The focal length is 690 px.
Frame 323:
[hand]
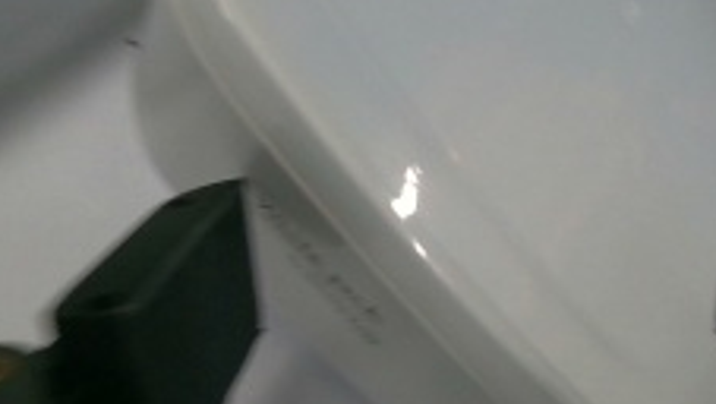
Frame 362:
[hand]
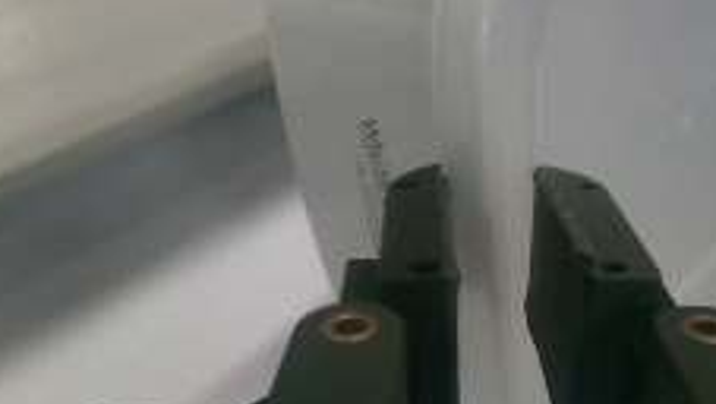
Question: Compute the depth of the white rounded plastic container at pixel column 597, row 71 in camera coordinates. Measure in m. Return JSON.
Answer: {"estimate_m": 0.14}

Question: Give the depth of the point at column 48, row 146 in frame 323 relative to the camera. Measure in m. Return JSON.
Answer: {"estimate_m": 0.17}

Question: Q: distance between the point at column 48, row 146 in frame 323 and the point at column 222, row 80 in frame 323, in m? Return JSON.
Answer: {"estimate_m": 0.09}

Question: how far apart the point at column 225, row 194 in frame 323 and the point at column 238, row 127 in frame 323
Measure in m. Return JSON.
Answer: {"estimate_m": 0.01}

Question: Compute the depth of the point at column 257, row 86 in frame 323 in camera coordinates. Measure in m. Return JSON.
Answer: {"estimate_m": 0.09}

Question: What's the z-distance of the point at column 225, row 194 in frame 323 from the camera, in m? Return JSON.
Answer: {"estimate_m": 0.10}

